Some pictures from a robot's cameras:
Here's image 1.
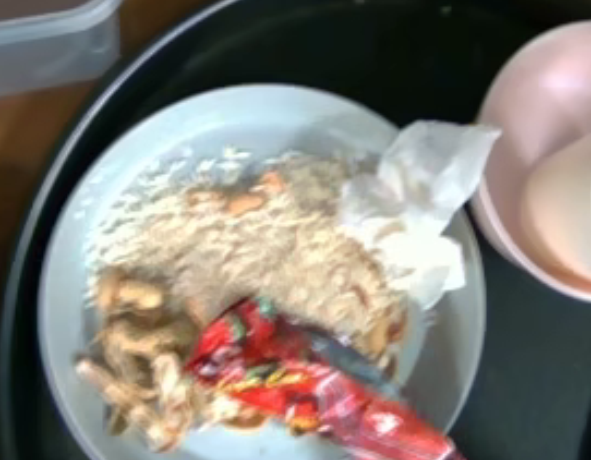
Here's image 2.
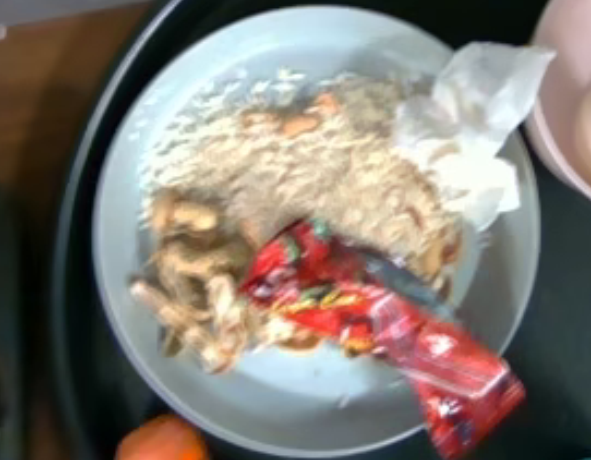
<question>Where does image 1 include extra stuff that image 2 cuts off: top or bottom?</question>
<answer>top</answer>
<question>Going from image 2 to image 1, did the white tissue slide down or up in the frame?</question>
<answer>down</answer>
